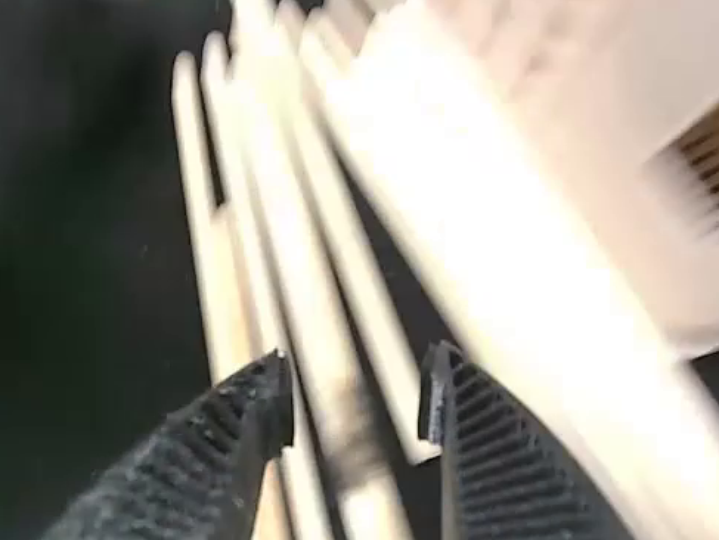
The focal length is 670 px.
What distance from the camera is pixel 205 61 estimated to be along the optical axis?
0.208 metres

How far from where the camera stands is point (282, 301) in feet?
0.633

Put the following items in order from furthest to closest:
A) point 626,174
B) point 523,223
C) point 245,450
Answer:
point 523,223 → point 626,174 → point 245,450

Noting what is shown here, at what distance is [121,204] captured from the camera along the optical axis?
198 millimetres

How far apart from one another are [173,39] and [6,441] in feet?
0.422

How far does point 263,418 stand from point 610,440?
112mm

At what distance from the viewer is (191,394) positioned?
0.187m

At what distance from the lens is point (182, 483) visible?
0.095 m

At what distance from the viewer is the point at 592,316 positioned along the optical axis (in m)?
0.192

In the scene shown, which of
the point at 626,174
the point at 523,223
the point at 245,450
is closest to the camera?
the point at 245,450

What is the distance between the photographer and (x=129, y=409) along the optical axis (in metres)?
0.185

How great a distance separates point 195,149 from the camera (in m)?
0.202

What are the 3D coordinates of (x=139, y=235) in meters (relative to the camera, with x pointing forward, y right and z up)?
(0.196, -0.065, 0.010)

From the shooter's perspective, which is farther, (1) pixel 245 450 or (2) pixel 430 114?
(2) pixel 430 114

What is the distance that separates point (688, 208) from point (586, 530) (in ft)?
0.284

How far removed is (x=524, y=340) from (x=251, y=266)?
0.266 feet

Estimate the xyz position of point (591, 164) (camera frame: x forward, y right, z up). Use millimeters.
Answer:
(170, 58, 26)

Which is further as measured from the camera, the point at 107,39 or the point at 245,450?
the point at 107,39

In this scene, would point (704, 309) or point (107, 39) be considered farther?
point (107, 39)

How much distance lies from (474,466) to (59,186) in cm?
15.5

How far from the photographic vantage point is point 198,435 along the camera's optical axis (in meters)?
0.105

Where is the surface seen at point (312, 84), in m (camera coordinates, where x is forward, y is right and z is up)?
(0.206, -0.015, 0.057)
